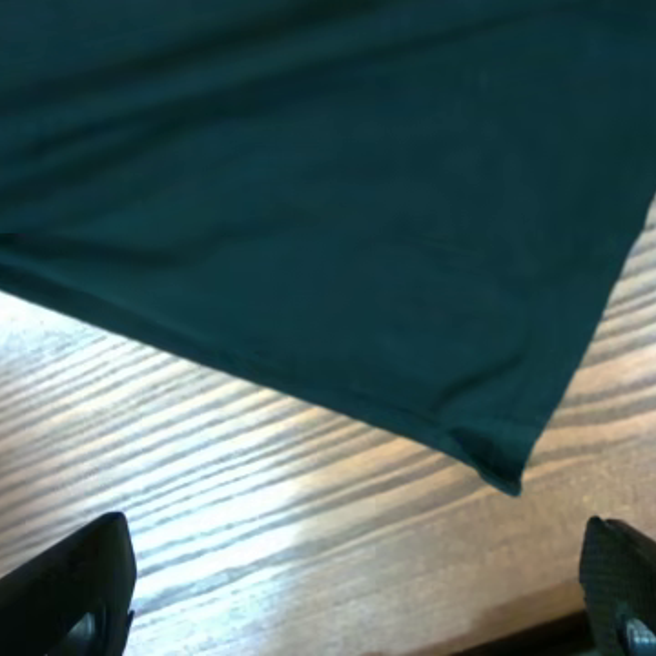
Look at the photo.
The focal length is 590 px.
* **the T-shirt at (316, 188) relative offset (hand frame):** left 2.3 centimeters, up 2.2 centimeters, forward 17.0 centimeters
